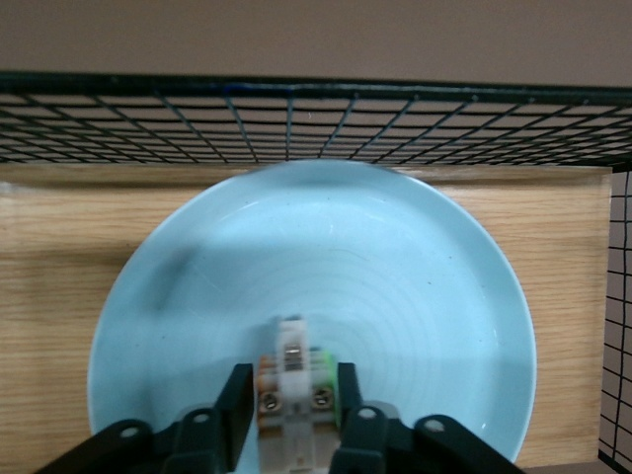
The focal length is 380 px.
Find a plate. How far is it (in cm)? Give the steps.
Location: (402, 286)
Opposite edges: (112, 288), (530, 317)
Size in pixels = √((530 - 112)² + (317 - 288)²) = 419 px
Physical size ≈ 17.8 cm
Distance = focal length × physical size / size in pixels = 380 × 17.8 / 419 = 16.1 cm
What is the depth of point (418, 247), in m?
0.17
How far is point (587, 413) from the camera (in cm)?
19.7
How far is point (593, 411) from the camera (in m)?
0.20
